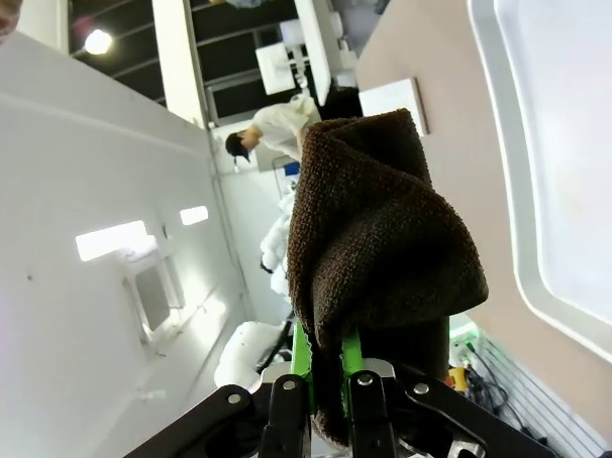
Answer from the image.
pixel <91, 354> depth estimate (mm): 1898
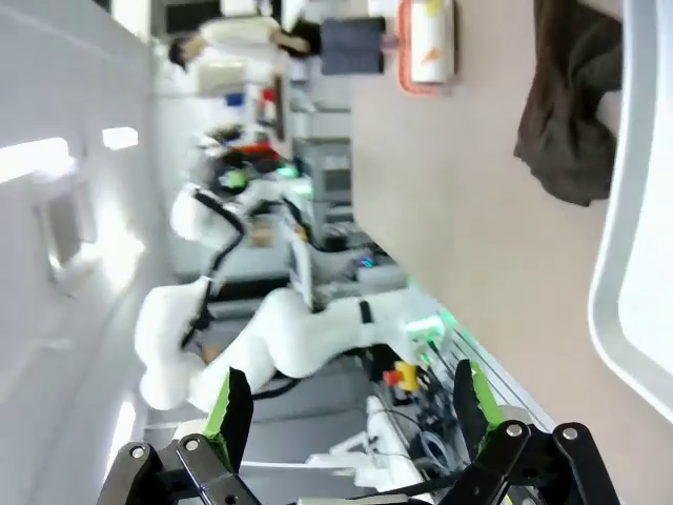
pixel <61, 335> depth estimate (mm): 2078
